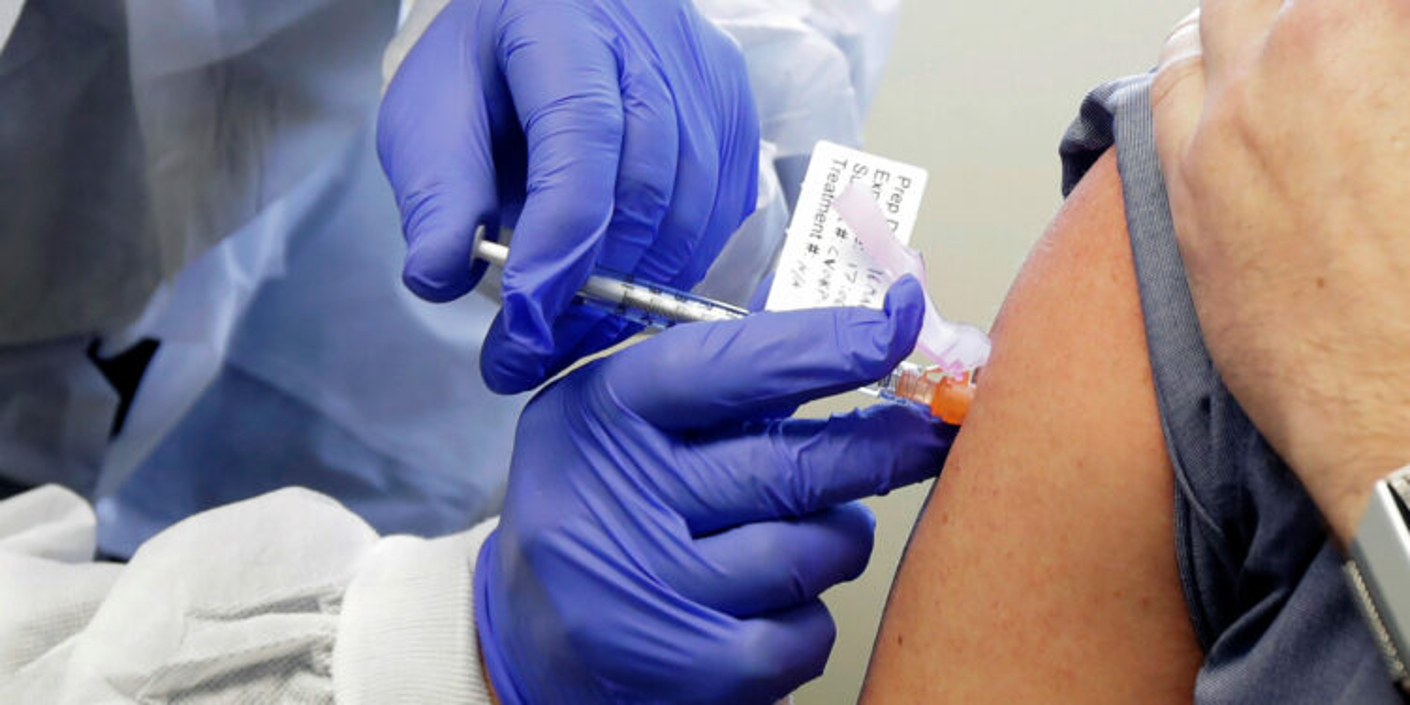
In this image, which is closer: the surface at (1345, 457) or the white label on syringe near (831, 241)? The surface at (1345, 457).
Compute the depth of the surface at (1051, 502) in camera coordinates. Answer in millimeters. 290 millimeters.
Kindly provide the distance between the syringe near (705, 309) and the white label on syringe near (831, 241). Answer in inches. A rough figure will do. 2 inches.
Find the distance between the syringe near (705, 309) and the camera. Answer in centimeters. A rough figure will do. 36 centimeters.
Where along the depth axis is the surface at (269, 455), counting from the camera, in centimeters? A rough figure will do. 46 centimeters.
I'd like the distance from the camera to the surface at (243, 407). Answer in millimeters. 451 millimeters.
